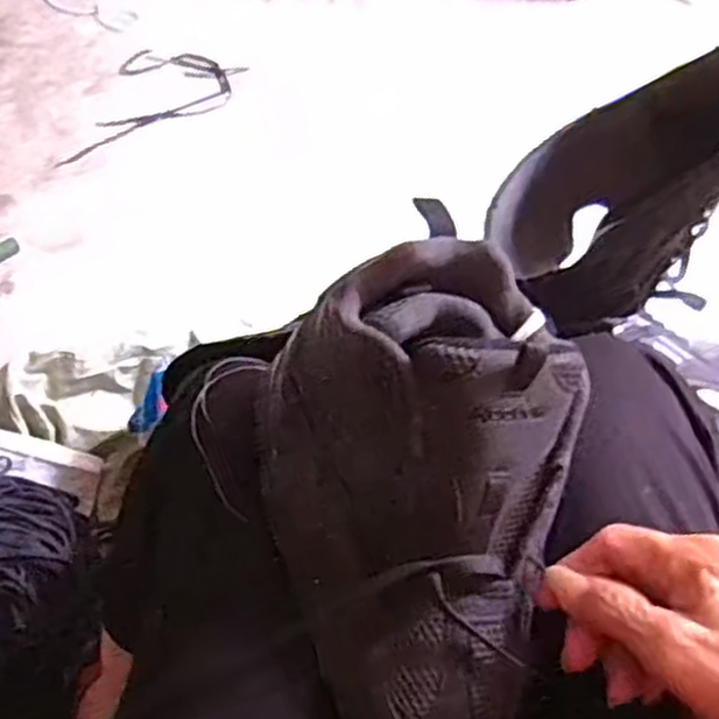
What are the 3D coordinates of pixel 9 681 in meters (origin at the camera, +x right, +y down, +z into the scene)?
(-0.342, 0.314, 0.711)

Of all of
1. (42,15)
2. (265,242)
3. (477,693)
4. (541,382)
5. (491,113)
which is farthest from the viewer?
(42,15)

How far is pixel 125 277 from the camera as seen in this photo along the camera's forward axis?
3.871 feet

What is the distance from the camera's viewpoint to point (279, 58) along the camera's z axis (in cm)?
150.2

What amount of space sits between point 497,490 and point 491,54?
1366 mm

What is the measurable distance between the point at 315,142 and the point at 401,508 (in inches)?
42.38

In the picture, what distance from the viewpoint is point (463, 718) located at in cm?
38.4

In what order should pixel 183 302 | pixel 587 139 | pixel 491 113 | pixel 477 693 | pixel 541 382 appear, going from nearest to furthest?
pixel 541 382 → pixel 477 693 → pixel 587 139 → pixel 183 302 → pixel 491 113

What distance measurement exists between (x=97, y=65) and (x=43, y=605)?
3.428ft

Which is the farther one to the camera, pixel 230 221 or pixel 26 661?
pixel 230 221

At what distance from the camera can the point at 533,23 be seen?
1668mm

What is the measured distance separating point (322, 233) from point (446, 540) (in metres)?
0.87

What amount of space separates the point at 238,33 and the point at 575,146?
1050mm

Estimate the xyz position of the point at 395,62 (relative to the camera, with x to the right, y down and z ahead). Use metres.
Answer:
(0.050, -0.502, 1.502)

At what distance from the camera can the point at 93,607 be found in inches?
30.68

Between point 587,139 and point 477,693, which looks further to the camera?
point 587,139

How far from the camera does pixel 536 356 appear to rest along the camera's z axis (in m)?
0.33

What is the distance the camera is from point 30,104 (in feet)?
4.50

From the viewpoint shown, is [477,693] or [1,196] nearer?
[477,693]

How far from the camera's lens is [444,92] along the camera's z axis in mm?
1434

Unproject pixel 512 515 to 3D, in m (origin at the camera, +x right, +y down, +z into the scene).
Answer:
(0.065, 0.070, 0.358)

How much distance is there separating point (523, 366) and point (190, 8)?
1469 mm

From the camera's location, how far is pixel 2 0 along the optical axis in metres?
1.57
